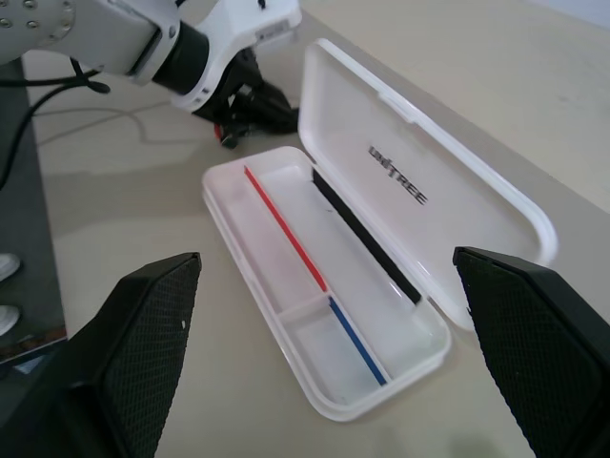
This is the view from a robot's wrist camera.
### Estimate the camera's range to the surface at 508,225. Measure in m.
Approximately 0.173 m

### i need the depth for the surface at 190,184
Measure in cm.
Approximately 30.3 cm

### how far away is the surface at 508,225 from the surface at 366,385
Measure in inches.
Approximately 4.4 in

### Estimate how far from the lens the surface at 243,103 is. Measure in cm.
Approximately 31.1 cm

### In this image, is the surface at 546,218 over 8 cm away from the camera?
Yes

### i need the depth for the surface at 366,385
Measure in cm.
Approximately 20.8 cm

